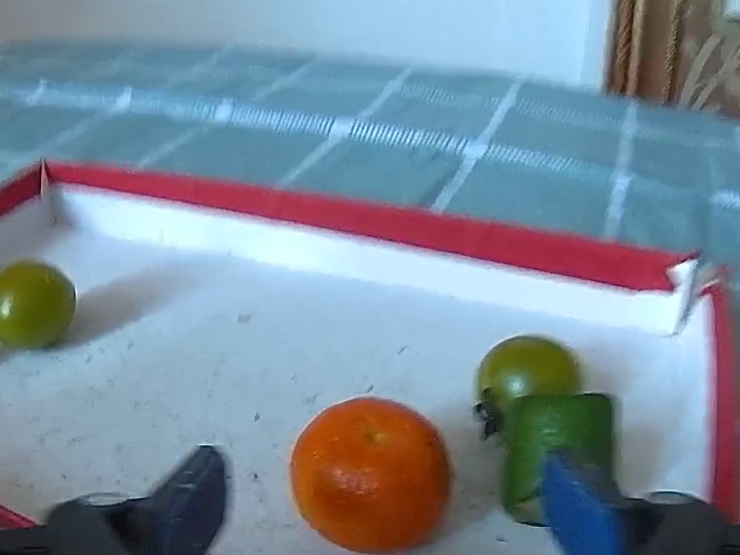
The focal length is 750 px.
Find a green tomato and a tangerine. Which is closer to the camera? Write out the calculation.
Green tomato: at (27, 294), depth ≈ 25.3 cm
Tangerine: at (368, 466), depth ≈ 18.6 cm
Comparison: 18.6 < 25.3
Closer to the camera: tangerine
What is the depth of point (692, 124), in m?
0.520
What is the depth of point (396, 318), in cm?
29.2
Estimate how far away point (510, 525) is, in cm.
20.7
